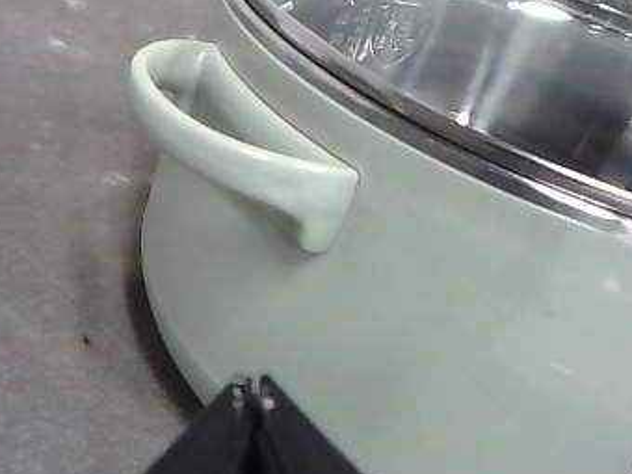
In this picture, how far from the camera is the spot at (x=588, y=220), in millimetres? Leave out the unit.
190
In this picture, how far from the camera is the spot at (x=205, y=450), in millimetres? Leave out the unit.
103
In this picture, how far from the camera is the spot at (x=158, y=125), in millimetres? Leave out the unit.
212
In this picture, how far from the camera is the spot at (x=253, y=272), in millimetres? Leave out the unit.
240
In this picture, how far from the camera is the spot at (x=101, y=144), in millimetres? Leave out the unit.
417
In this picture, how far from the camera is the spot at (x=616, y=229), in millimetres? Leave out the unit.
190
